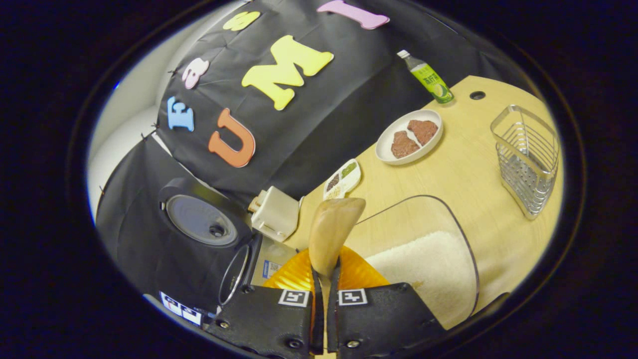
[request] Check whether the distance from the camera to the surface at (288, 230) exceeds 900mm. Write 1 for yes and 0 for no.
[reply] 0
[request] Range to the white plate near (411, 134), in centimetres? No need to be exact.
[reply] roughly 38cm
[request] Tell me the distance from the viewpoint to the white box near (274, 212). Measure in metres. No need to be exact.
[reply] roughly 0.52m
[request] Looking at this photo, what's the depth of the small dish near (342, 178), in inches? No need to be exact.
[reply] roughly 21in
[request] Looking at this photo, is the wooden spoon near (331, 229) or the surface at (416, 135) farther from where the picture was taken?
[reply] the surface at (416, 135)
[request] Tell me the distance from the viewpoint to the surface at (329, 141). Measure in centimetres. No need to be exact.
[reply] roughly 64cm
